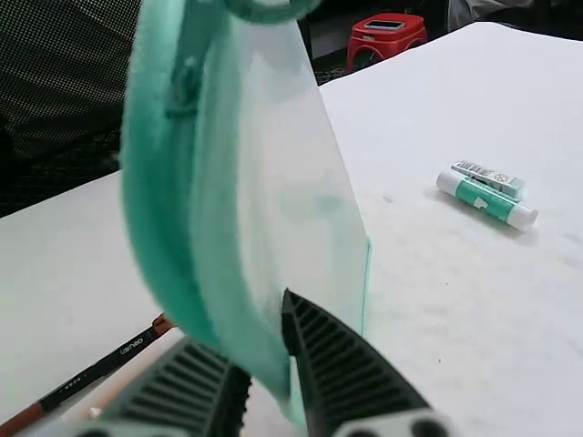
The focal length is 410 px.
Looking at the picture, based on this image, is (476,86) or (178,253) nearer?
(178,253)

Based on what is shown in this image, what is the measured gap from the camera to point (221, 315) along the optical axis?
0.085 meters

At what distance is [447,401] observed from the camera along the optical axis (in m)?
0.225

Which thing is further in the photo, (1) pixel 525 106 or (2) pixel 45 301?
(1) pixel 525 106

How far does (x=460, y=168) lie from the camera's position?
1.134ft

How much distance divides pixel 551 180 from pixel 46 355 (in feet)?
1.376

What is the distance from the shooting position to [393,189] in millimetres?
379

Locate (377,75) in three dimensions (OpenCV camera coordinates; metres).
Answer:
(0.121, -0.204, 0.587)

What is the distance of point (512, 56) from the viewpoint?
557mm

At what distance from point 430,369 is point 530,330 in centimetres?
6.7

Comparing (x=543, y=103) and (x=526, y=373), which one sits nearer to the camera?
(x=526, y=373)

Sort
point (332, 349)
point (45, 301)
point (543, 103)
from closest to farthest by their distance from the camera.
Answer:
1. point (332, 349)
2. point (45, 301)
3. point (543, 103)

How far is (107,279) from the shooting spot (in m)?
0.342

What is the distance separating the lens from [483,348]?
0.246 m

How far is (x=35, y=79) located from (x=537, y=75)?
2.008 ft

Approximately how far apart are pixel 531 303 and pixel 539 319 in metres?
0.012

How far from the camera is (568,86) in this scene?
47.1 centimetres

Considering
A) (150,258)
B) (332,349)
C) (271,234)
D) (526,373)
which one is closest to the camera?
(150,258)

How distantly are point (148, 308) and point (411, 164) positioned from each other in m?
0.273

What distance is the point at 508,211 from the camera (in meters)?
0.306

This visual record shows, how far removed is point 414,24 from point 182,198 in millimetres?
1765

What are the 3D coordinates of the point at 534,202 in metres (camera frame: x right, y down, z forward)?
(0.196, -0.013, 0.335)

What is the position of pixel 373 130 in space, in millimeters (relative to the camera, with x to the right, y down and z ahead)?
(93, -100, 468)
